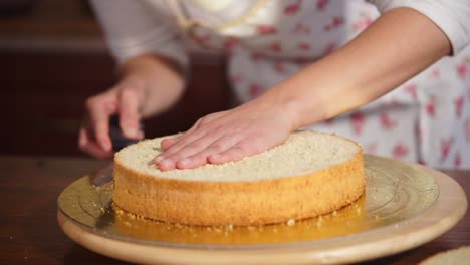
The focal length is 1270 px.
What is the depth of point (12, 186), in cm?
148.4
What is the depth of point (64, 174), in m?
1.540
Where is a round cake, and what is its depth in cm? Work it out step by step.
Pixel: (243, 184)
Opposite edges: (114, 192), (364, 176)
Size in the image = √((364 − 114)² + (192 − 176)²) = 251 px
Actual size ≈ 24.0 cm
Distance = focal length × actual size ÷ size in the image = 1270 × 24.0 ÷ 251 = 121.4 cm
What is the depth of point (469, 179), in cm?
143.9
